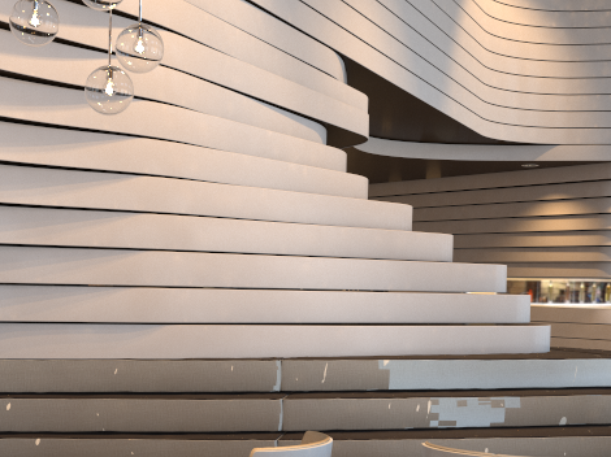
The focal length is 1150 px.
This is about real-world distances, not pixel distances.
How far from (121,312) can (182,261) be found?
0.41 metres

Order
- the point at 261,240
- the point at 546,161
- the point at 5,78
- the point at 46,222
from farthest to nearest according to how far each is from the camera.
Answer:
the point at 546,161, the point at 261,240, the point at 46,222, the point at 5,78

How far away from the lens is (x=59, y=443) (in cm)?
520

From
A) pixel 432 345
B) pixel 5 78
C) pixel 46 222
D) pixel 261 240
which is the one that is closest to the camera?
pixel 5 78

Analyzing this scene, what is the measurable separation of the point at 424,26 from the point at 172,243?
16.6ft

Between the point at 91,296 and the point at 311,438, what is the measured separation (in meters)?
1.76

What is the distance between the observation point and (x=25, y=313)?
5.29 metres

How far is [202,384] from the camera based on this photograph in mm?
5592

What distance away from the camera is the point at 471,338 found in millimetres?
6572

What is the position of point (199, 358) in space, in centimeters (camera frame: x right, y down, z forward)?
(-52, 65, 562)

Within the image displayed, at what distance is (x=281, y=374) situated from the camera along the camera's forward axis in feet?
18.9

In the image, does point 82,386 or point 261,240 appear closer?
point 82,386

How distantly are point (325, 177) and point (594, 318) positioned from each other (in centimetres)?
767

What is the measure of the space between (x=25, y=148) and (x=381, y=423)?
2221 mm

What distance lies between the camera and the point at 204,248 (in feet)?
18.9

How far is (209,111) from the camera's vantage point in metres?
6.06

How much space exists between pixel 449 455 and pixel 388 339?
249cm

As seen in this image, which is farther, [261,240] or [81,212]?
[261,240]

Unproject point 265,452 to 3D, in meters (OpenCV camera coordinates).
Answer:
(-0.12, 0.71, 3.61)

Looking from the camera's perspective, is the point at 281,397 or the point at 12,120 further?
the point at 281,397

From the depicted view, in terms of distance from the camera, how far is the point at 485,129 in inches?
485

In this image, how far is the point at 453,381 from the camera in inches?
242

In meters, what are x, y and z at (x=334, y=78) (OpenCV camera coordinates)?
(0.19, -1.02, 8.03)
